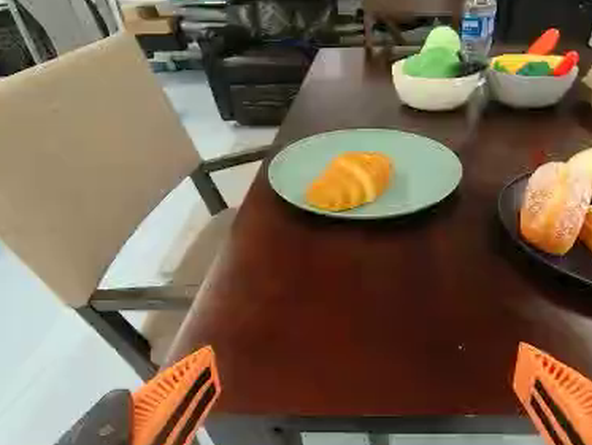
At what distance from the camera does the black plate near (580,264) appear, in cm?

Approximately 32.7 cm.

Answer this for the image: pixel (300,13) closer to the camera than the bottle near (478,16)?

No

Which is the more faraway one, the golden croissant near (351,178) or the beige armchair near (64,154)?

The beige armchair.

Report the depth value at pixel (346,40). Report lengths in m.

About 3.169 m.

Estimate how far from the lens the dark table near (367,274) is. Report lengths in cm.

Estimated at 36.5 cm.

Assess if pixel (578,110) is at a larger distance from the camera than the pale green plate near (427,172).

Yes

